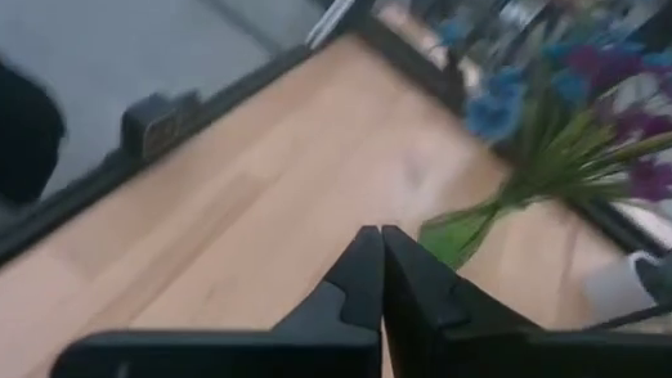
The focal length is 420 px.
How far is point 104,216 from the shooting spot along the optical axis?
0.353 metres

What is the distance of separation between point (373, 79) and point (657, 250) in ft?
1.813

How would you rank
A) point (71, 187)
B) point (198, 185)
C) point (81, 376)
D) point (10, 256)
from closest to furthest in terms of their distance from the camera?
point (81, 376) → point (10, 256) → point (71, 187) → point (198, 185)

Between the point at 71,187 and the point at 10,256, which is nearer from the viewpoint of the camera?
the point at 10,256

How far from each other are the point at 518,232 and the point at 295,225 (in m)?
0.342

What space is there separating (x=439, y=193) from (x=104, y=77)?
1274 mm

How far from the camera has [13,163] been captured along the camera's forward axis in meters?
0.770

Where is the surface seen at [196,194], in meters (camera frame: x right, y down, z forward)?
(-0.134, 0.005, 0.402)

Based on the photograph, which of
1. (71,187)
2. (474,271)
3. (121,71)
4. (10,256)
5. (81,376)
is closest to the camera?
(81,376)

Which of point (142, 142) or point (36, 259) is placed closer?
point (36, 259)

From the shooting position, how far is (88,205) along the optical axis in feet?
1.155

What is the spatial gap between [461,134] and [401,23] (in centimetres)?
23.9

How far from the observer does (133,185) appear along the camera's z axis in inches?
14.91

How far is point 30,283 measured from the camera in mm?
303

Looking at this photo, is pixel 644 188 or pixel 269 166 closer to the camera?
pixel 644 188

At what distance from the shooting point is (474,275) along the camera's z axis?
19.96 inches

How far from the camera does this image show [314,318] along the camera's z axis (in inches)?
2.48

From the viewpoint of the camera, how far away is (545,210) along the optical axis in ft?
2.141

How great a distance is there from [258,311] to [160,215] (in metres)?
0.123

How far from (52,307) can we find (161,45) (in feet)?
4.839

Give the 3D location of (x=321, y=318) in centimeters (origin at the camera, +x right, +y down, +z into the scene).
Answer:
(-0.2, 1.9, 6.3)

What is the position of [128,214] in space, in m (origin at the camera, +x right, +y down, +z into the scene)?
(-0.181, 0.022, 0.363)

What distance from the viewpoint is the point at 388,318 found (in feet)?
0.285
